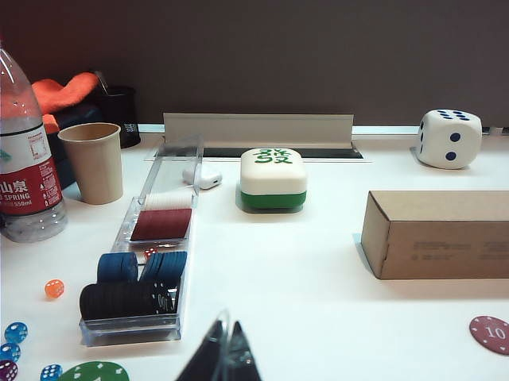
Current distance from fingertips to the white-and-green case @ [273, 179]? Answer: 35.7 cm
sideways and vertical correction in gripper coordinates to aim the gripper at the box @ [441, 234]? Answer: right 17.5 cm / down 12.0 cm
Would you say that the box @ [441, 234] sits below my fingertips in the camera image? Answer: no
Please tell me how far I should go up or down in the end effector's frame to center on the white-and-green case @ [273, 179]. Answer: down 12.4 cm
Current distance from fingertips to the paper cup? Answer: 41.8 cm
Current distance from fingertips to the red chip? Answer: 29.6 cm
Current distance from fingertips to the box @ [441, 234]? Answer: 30.1 cm
